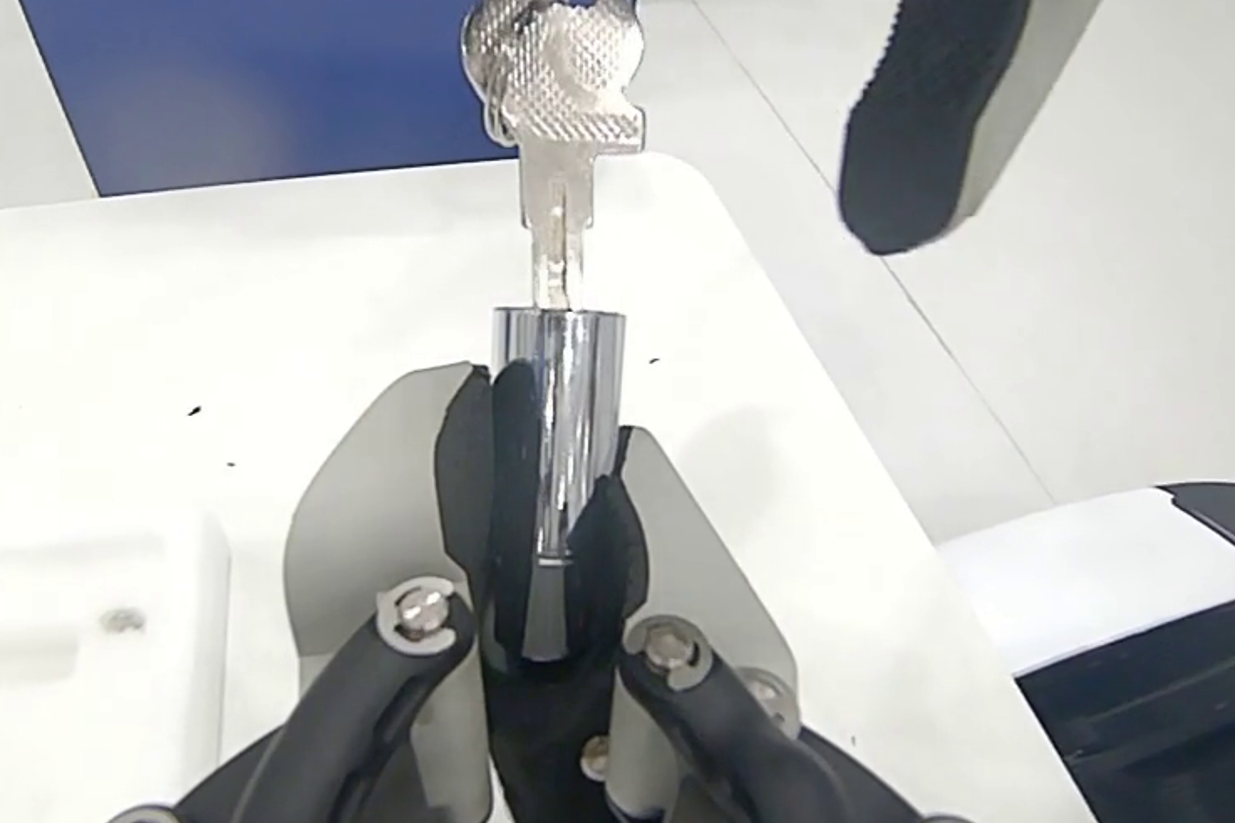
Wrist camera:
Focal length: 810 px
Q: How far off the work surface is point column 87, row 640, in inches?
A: Its height is 1.0in.
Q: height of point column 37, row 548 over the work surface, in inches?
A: It's 1.2in up.
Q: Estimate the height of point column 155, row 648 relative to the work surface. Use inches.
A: Its height is 1.1in.
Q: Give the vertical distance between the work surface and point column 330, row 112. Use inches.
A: It's 0.9in up.
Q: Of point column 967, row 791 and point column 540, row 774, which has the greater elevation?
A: It's point column 540, row 774.
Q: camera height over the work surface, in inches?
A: The camera is at 13.2in.
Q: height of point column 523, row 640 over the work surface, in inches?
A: Its height is 9.1in.
